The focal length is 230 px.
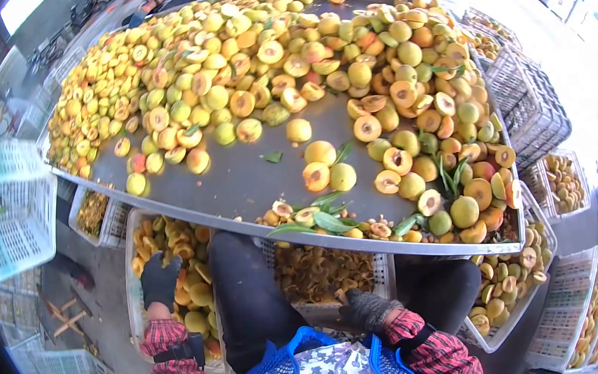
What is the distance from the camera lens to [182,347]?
0.30 metres

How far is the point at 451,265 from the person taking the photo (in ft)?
1.26

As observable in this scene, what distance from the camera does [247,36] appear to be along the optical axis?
0.54 metres

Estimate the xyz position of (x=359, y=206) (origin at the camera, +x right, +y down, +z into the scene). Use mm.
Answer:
(123, 40, 462)

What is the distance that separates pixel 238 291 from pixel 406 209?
37.2cm

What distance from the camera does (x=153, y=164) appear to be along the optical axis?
0.53 m

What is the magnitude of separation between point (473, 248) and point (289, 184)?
16.26 inches

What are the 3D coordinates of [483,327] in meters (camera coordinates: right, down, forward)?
(0.538, 0.438, 0.427)

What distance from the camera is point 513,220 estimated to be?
37.5 cm

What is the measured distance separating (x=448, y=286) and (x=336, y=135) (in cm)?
46.9

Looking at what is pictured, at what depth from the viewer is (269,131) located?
0.55 m

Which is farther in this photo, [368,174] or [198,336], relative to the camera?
[368,174]

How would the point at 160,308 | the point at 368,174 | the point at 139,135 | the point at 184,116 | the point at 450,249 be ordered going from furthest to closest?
the point at 139,135, the point at 184,116, the point at 368,174, the point at 450,249, the point at 160,308

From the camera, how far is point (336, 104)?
1.957ft

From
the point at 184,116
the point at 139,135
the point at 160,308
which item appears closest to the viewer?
the point at 160,308

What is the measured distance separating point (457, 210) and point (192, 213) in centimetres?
55.7

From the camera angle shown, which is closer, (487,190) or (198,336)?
(198,336)

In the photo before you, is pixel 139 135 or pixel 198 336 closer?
pixel 198 336

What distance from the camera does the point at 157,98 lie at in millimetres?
540

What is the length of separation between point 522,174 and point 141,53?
1.78 meters

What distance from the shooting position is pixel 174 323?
32.3cm

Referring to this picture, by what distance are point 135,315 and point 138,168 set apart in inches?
18.88

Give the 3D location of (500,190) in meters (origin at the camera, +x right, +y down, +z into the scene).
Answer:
(0.439, 0.016, 0.365)
